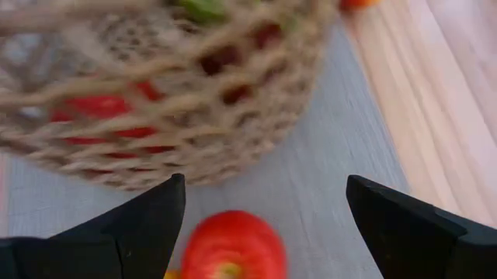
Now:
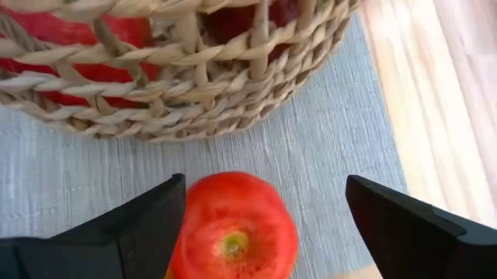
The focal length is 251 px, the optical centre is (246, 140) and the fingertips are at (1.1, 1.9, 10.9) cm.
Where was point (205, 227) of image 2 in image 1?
[206, 260]
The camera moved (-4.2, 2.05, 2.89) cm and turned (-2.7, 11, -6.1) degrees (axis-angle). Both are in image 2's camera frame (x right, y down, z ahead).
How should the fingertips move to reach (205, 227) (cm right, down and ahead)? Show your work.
In image 1: (206, 260)
Lens distortion: small
With the camera's turn undone = (206, 260) rotated by (2.7, -11, 6.1) degrees = (143, 244)
Shift in x = 143 - 205 = -62 px
Pixels from centre = 143 - 246 = -103 px
Depth = (focal length × move right - pixels from centre × move ahead) / shift = (251 × (-4.2) - (-103) × 2.89) / (-62) = (-1054.2 - (-297.67)) / (-62) = -756.53 / (-62) = 12.2 cm
Right of the camera = (x - centre x) × depth / focal length = (205 - 246) × 12.2 / 251 = -2.0 cm
Down from the camera = (y - centre y) × depth / focal length = (227 - 140) × 12.2 / 251 = 4.2 cm
From the fingertips = (right, down, depth) - fingertips = (-2.0, 4.2, 12.2) - (1.1, 1.9, 10.9) = (-3.1, 2.3, 1.3) cm
Is that point where the fingertips would close? no
